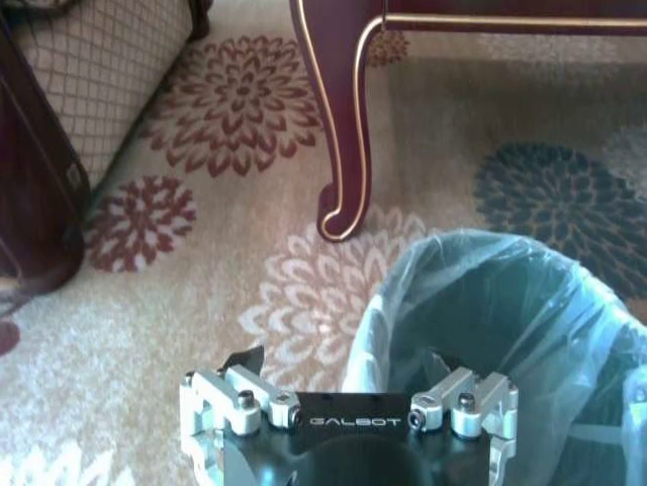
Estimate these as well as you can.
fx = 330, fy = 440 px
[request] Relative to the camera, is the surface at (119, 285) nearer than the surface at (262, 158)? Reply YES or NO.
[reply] YES
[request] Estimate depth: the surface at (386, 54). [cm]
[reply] About 109.6 cm
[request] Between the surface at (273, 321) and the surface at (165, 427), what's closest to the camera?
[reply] The surface at (165, 427)
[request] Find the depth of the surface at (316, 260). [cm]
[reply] About 65.2 cm
